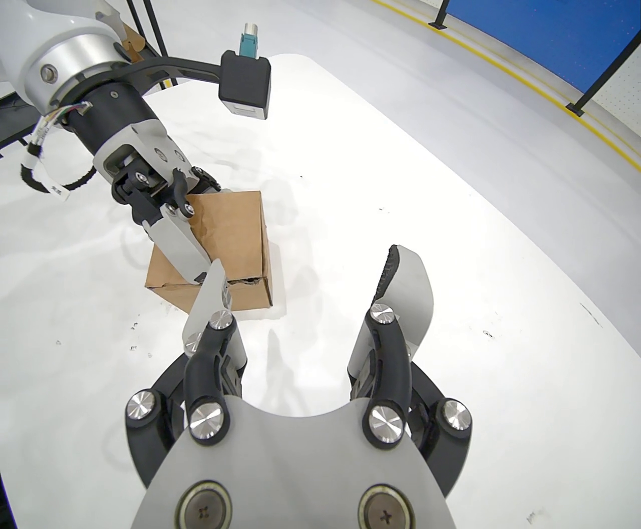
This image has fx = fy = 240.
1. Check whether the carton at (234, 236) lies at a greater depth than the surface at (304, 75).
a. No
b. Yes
a
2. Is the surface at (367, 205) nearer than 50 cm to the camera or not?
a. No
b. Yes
b
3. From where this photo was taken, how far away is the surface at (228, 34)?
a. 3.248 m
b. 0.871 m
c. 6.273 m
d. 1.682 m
d
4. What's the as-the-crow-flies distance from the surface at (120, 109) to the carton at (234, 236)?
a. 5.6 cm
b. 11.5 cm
b
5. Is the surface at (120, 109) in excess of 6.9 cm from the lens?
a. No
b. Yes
b
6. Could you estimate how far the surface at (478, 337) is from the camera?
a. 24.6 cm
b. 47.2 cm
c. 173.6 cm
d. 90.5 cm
a
